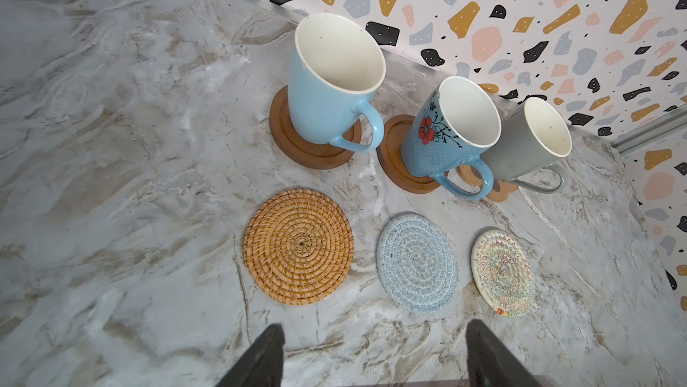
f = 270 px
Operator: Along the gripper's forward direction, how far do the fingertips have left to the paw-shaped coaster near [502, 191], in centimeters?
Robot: 30.5
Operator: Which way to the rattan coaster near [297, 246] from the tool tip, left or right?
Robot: left
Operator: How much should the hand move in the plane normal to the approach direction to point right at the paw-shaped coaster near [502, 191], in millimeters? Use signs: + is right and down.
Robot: (204, 107)
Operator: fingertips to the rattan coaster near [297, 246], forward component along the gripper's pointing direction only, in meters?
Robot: 0.154
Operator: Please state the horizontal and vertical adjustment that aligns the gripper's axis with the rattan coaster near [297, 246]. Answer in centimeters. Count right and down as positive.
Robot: (-7.2, 8.2)
